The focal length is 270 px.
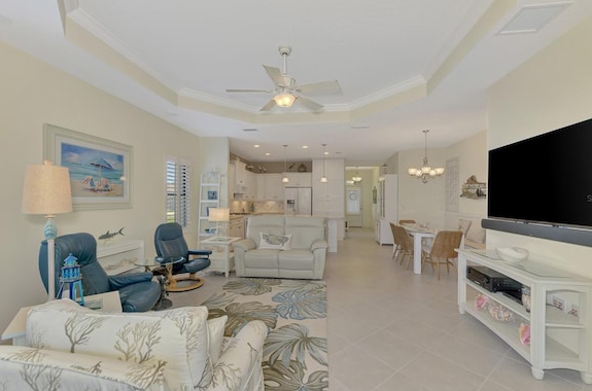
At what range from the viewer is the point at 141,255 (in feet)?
12.5

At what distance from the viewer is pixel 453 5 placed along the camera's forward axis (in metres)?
2.32

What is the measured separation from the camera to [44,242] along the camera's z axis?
2.34m

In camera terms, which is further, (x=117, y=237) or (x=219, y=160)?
(x=219, y=160)

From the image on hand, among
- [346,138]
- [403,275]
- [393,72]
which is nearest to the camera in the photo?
[393,72]

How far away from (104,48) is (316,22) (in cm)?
222

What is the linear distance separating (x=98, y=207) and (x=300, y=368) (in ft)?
10.5

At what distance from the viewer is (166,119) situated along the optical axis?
494cm

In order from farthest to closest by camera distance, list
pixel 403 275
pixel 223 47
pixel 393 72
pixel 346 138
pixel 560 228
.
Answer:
pixel 346 138
pixel 403 275
pixel 393 72
pixel 223 47
pixel 560 228

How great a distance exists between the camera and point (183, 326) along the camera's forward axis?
3.42 ft

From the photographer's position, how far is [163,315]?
3.57 ft

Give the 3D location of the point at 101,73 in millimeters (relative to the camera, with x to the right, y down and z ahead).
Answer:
(-2214, -1388, 3065)

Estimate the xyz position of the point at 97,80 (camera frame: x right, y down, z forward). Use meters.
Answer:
(-2.41, -1.39, 3.26)

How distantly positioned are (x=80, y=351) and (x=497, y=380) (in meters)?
2.78

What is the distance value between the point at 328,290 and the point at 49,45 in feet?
14.1

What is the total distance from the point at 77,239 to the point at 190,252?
5.93 ft

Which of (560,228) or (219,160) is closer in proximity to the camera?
(560,228)

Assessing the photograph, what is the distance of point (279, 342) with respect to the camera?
2616 mm

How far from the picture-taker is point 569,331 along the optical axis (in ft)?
7.65

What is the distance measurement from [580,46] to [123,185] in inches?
209

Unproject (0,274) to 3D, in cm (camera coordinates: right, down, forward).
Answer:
(-273, 73, 247)

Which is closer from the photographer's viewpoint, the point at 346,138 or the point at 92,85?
the point at 92,85

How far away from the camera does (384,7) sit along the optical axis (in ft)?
7.64
